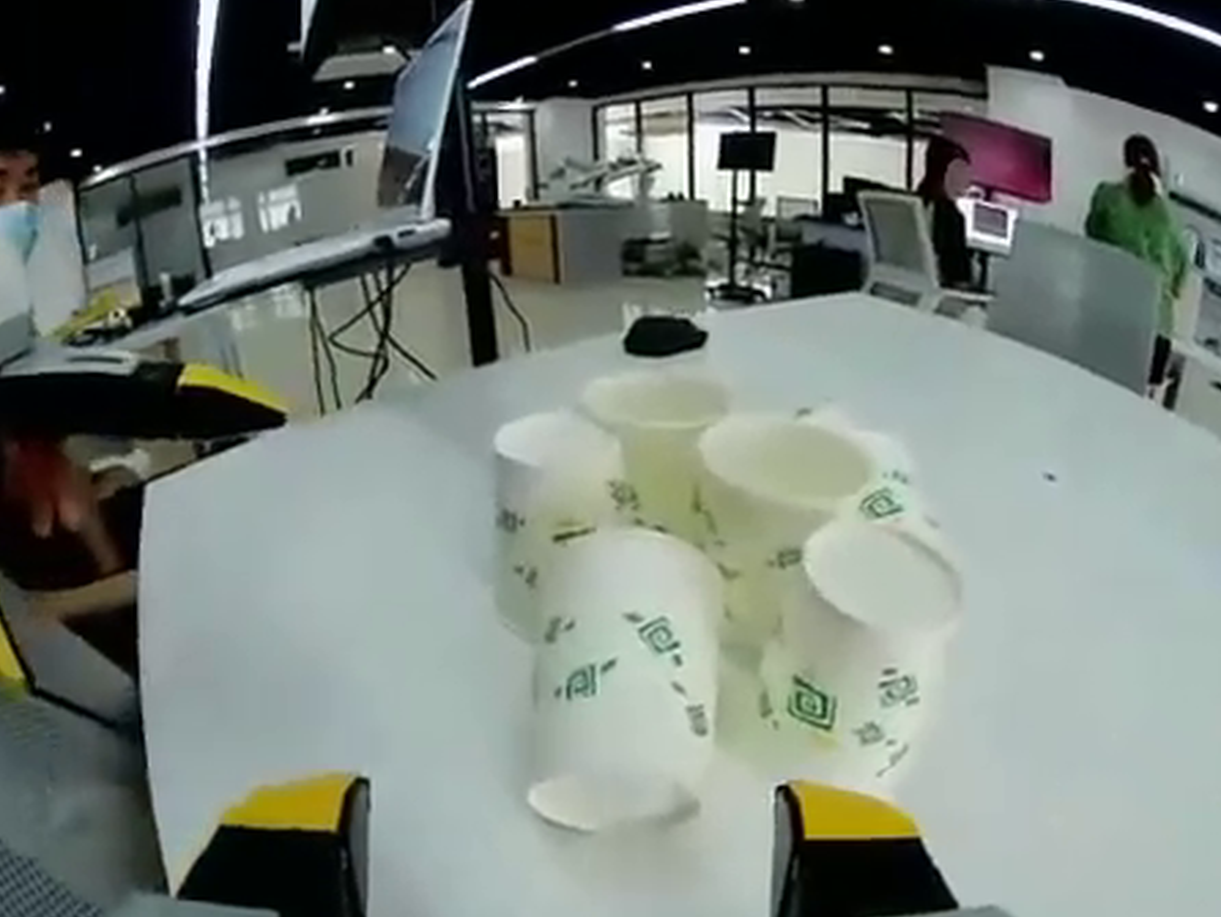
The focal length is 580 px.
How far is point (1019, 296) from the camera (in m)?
1.02
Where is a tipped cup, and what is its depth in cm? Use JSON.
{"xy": [625, 707], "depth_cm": 15.3}
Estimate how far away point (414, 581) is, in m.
0.30
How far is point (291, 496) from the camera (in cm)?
38.6
